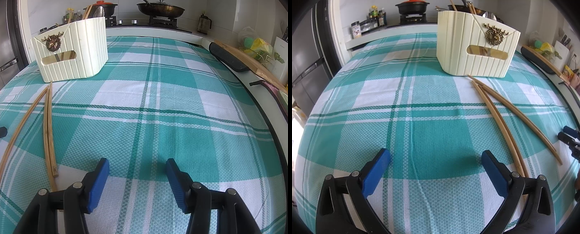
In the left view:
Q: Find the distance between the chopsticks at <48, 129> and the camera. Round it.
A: 14 cm
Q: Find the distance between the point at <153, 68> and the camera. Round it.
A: 27 cm
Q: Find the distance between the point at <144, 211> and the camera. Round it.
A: 9 cm
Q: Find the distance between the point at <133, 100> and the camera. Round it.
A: 19 cm
